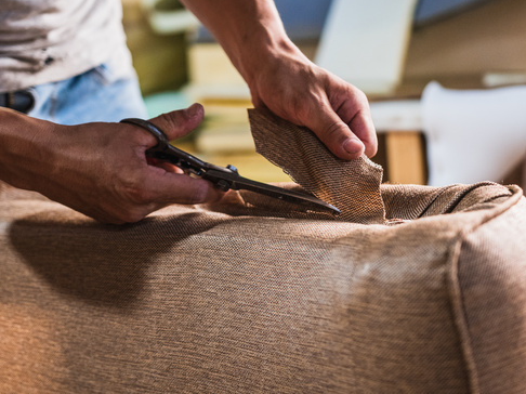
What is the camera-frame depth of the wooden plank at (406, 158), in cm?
130.9
